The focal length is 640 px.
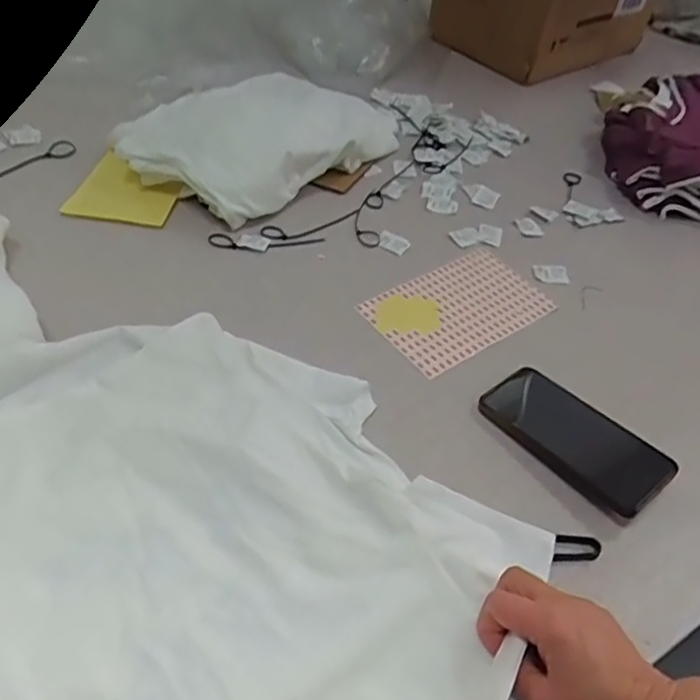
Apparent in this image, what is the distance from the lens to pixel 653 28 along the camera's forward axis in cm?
146.8

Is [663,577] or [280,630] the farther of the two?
[663,577]

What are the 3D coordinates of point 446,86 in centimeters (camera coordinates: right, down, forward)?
(18.6, -50.8, 123.0)

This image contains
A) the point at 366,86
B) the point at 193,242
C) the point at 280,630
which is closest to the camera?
the point at 280,630

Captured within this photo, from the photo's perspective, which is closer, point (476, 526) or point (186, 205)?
point (476, 526)

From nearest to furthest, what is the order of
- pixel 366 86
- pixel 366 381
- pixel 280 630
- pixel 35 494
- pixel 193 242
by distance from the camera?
pixel 280 630, pixel 35 494, pixel 366 381, pixel 193 242, pixel 366 86

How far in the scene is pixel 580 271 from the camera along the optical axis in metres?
0.765

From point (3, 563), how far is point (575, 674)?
391 mm

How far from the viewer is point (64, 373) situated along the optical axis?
22.54 inches

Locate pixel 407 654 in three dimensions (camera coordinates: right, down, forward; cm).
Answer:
(3.9, 20.9, 43.7)

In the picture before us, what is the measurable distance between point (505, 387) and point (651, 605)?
224 mm

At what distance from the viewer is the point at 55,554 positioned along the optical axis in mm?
465

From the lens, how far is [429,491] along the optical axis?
50.9cm

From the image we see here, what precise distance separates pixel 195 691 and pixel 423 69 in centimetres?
113.3

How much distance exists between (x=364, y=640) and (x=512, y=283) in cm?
44.8

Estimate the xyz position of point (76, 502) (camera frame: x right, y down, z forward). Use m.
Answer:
(-0.213, 0.119, 0.496)

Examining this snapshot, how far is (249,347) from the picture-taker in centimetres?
61.7

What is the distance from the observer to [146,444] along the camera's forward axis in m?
0.534

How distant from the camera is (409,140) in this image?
3.166 ft

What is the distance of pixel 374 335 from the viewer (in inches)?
26.46

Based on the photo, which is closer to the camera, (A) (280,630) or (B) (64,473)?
(A) (280,630)

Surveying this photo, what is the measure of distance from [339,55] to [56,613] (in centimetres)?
96.6

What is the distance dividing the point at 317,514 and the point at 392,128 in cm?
66.6
